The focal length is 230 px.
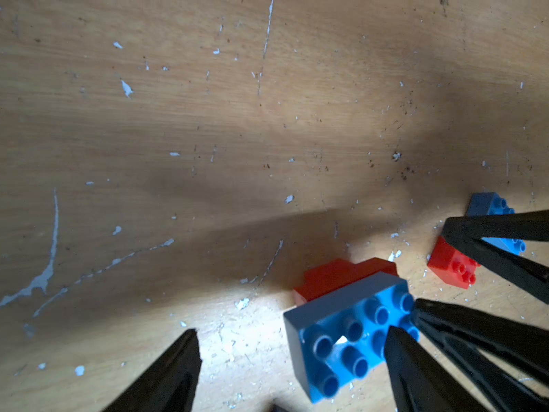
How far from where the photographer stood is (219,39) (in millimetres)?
144

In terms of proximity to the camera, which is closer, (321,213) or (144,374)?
(144,374)

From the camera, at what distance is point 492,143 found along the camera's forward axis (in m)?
0.23

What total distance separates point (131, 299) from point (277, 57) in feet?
0.53

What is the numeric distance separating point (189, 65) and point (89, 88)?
52 millimetres

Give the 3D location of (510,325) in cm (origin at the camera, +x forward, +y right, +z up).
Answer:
(9.6, 10.5, -5.0)

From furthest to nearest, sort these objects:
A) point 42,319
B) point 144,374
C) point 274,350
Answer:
point 274,350, point 42,319, point 144,374

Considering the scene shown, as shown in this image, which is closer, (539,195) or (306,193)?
(306,193)

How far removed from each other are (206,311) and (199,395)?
47 mm

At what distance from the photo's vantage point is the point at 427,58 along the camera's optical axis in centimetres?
20.0

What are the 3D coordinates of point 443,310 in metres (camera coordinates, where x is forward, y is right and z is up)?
(0.114, 0.088, -0.051)

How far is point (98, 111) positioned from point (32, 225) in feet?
0.20

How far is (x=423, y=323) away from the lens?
0.399ft

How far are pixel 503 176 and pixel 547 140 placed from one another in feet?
0.35

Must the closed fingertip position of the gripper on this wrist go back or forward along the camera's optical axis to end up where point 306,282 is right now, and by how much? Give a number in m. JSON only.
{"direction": "forward", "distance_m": 0.061}

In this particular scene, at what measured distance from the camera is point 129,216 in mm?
129

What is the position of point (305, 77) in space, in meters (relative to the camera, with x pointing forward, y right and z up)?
(0.162, 0.023, 0.085)

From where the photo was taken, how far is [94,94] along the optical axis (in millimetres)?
124

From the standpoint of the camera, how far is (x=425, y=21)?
0.656ft

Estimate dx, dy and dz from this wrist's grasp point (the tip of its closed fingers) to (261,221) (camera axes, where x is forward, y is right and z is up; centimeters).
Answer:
(5.8, -1.4, 4.1)

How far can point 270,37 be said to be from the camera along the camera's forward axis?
0.15 m

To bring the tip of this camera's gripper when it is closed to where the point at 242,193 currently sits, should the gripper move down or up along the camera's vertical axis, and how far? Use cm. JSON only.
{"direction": "up", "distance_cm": 5.9}

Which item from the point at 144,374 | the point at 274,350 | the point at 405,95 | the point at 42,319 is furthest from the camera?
the point at 405,95

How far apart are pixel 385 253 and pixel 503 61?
0.25 meters

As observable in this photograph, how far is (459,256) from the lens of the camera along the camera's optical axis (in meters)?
0.19

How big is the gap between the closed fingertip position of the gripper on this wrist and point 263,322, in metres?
0.06

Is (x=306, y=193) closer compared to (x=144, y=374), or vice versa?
(x=144, y=374)
